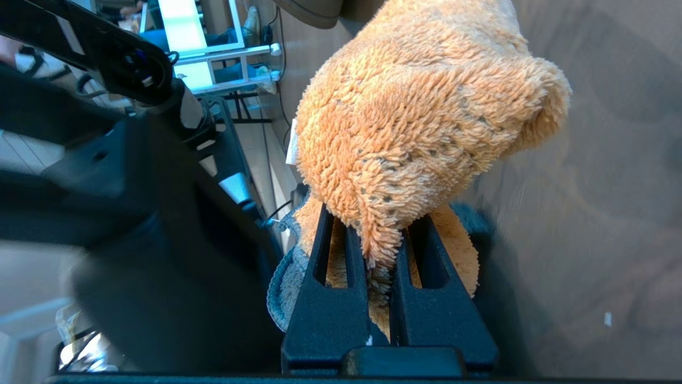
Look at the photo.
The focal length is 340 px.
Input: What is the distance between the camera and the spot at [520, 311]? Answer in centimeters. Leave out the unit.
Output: 49.0
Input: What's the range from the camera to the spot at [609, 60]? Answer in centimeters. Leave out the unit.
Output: 30.4
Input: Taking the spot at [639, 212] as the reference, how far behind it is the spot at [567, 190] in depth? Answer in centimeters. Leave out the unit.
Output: 7.3
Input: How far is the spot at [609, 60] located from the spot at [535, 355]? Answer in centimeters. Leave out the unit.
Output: 38.6
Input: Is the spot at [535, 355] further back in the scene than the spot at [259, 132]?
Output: No
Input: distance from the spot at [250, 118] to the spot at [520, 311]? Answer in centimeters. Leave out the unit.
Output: 197.9
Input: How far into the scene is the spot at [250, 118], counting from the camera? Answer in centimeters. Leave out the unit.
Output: 216.2
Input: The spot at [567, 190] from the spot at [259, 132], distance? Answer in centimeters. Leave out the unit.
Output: 229.2
